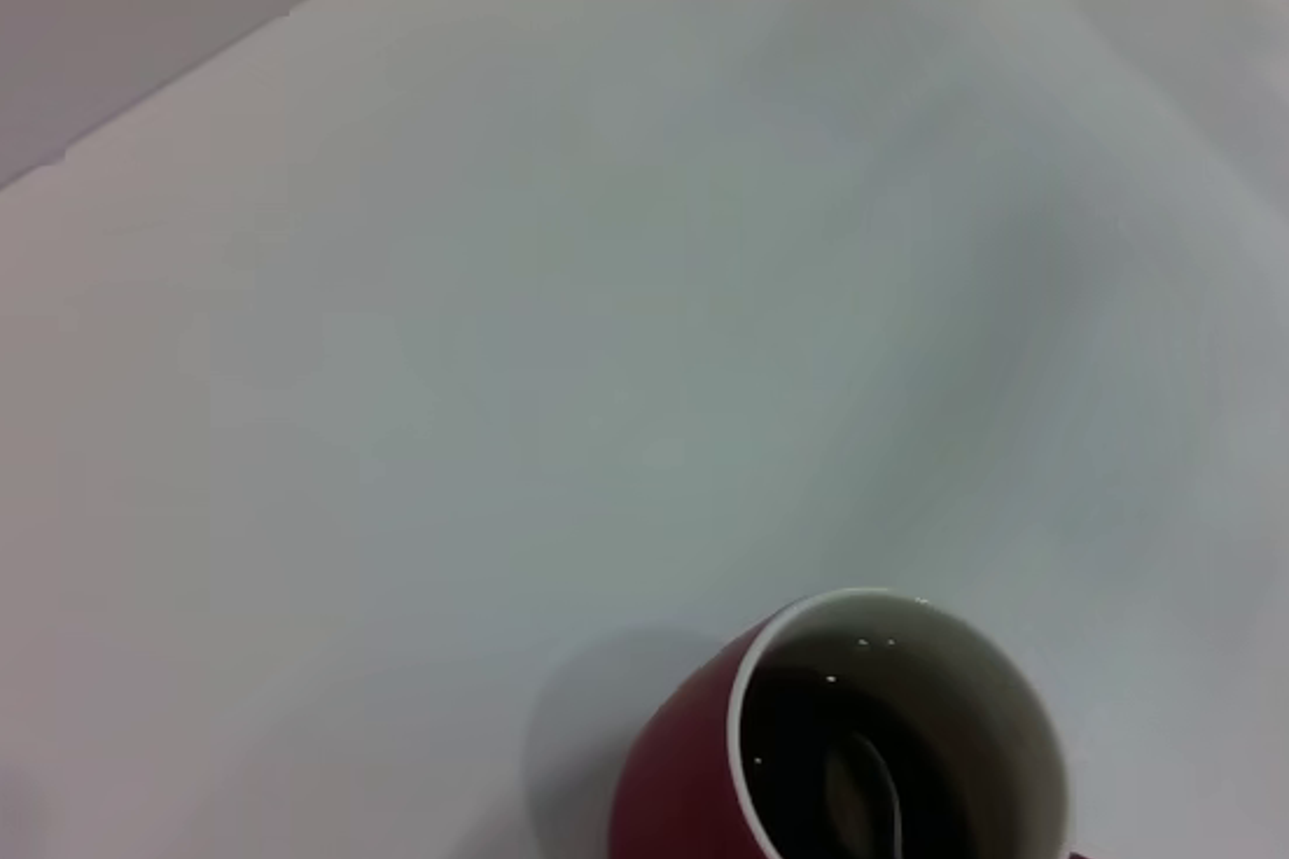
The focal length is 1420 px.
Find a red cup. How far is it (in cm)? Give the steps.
Location: (678, 850)
Opposite edges: (617, 788), (1068, 788)
Size in pixels = 1068 - 617 = 451 px
Real size ~ 10.2 cm
Depth = focal length * real size / size in pixels = 1420 * 10.2 / 451 = 32.1 cm
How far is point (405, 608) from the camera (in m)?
0.378
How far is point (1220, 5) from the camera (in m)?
0.644
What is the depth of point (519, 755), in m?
0.365
